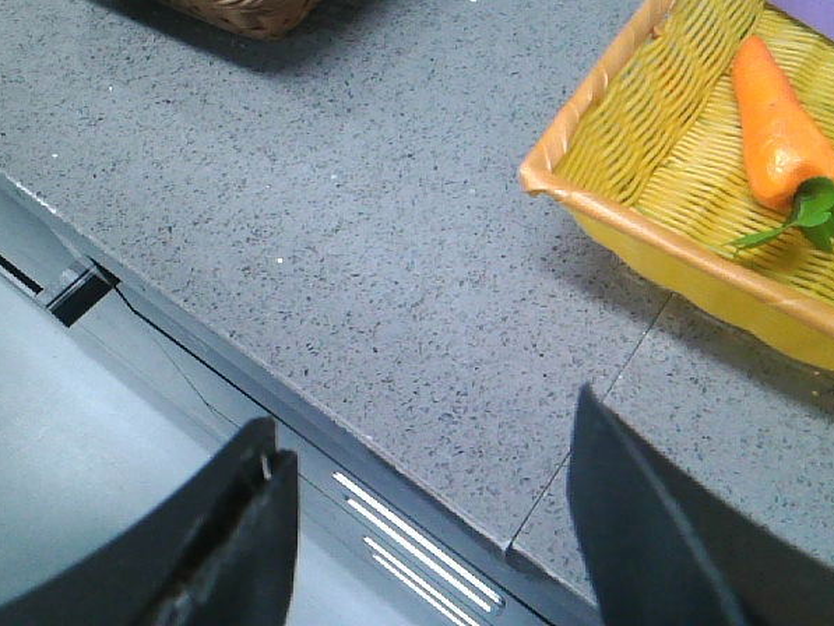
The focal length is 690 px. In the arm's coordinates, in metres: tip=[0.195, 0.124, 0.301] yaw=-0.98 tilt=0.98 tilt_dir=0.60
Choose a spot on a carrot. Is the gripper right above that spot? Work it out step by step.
Carrot: at (787, 150)
Where the gripper would land: below the image
Gap right in the image ≈ 0.170 m
Gap up in the image ≈ 0.194 m
Image right, in the arm's axes = (cos(yaw), sin(yaw)) = (cos(-0.98), sin(-0.98)) = (0.557, -0.830)
Image up, in the arm's axes = (-sin(yaw), cos(yaw)) = (0.830, 0.557)
Move = gap right × image right + gap up × image up = 0.170 × (0.557, -0.830) + 0.194 × (0.830, 0.557) = (0.256, -0.033) m
New position = tip + move = (0.195, 0.124) + (0.256, -0.033) = (0.451, 0.091) m
Length of the move = √(0.256² + (-0.033)²) = 0.258 m
Lined up (within 0.02 m)? 0.258 ≥ 0.02, so no
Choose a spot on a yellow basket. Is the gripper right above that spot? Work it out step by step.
Yellow basket: at (640, 154)
Where the gripper would land: below the image
Gap right in the image ≈ 0.109 m
Gap up in the image ≈ 0.212 m
Image right, in the arm's axes = (cos(yaw), sin(yaw)) = (cos(-0.98), sin(-0.98)) = (0.557, -0.830)
Image up, in the arm's axes = (-sin(yaw), cos(yaw)) = (0.830, 0.557)
Move = gap right × image right + gap up × image up = 0.109 × (0.557, -0.830) + 0.212 × (0.830, 0.557) = (0.237, 0.028) m
New position = tip + move = (0.195, 0.124) + (0.237, 0.028) = (0.432, 0.152) m
Length of the move = √(0.237² + 0.028²) = 0.239 m
Lined up (within 0.02 m)? 0.239 ≥ 0.02, so no
